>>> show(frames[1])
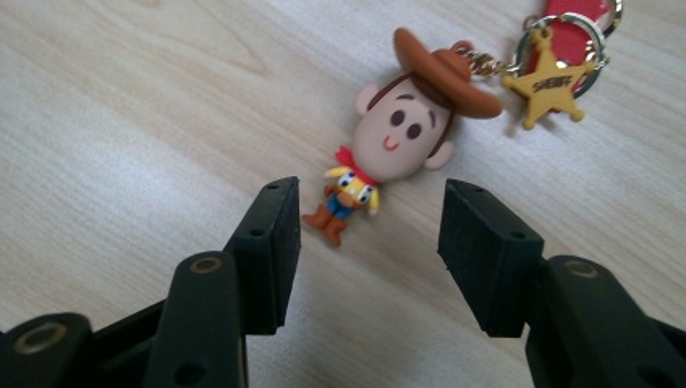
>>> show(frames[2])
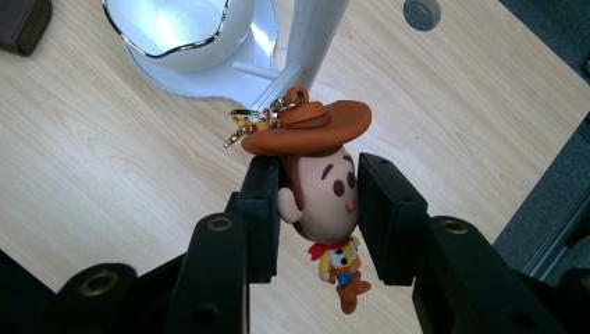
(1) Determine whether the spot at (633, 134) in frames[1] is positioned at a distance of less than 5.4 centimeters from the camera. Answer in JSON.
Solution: {"result": false}
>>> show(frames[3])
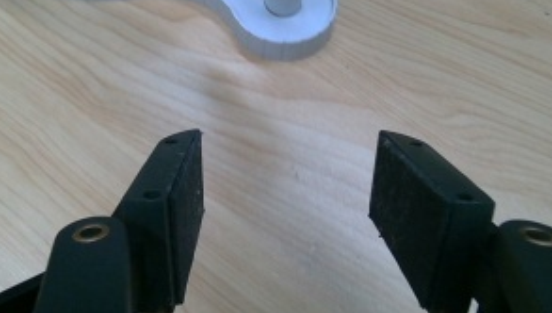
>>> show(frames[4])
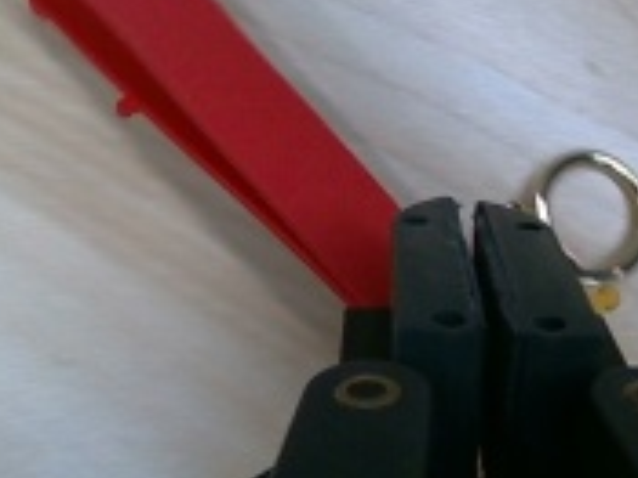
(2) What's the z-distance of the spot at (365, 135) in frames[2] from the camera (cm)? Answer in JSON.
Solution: {"result_cm": 35.7}
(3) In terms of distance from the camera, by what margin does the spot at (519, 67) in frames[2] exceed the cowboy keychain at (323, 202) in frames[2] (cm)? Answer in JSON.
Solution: {"result_cm": 29.3}
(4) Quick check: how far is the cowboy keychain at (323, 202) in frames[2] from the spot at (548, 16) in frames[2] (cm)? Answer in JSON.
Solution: {"result_cm": 170.8}
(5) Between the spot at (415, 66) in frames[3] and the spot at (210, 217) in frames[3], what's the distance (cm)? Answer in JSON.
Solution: {"result_cm": 13.8}
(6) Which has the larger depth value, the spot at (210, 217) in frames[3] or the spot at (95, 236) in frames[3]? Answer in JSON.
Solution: {"result": "spot at (210, 217) in frames[3]"}
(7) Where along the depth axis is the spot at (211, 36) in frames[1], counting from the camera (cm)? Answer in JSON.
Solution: {"result_cm": 13.0}
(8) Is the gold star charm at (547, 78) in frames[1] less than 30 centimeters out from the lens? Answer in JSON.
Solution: {"result": true}
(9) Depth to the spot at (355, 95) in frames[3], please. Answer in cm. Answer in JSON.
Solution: {"result_cm": 21.7}
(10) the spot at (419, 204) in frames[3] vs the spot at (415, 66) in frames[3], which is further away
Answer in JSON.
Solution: {"result": "spot at (415, 66) in frames[3]"}
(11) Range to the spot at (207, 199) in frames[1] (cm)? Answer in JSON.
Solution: {"result_cm": 12.9}
